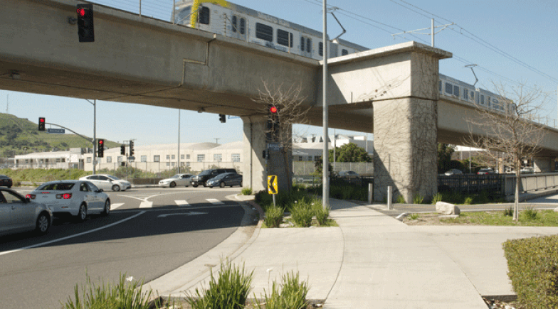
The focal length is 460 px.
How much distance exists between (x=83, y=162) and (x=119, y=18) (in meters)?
64.9

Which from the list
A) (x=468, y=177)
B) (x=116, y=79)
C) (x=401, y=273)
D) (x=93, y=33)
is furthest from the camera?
(x=468, y=177)

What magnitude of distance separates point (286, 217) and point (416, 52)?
32.6 feet

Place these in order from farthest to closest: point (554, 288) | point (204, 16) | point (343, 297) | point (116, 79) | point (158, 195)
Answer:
point (158, 195), point (204, 16), point (116, 79), point (343, 297), point (554, 288)

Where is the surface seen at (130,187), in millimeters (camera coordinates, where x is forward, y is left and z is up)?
(41188, 13285, -2931)

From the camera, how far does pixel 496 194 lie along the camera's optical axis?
2484cm

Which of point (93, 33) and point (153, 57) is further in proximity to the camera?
point (153, 57)

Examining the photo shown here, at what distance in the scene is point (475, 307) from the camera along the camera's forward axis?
5.58 m

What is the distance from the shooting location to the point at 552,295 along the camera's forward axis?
477cm

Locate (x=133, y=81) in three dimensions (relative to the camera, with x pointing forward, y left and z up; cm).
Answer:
(1612, 510, 257)

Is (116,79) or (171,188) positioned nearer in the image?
(116,79)

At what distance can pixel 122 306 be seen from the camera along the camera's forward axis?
14.8 ft

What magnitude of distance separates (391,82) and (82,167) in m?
68.2

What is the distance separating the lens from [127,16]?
15062mm

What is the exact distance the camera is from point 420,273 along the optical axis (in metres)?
7.23

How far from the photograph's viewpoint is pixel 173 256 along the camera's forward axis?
9477mm

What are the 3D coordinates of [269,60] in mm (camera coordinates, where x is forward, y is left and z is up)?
(20953, 438, 4311)

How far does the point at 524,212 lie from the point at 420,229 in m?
4.45

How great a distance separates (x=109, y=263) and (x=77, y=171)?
52.0m

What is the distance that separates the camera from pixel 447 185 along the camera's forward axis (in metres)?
24.1

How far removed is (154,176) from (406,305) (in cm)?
5163

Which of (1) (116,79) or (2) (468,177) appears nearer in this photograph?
(1) (116,79)

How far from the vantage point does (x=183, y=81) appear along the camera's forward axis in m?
17.2
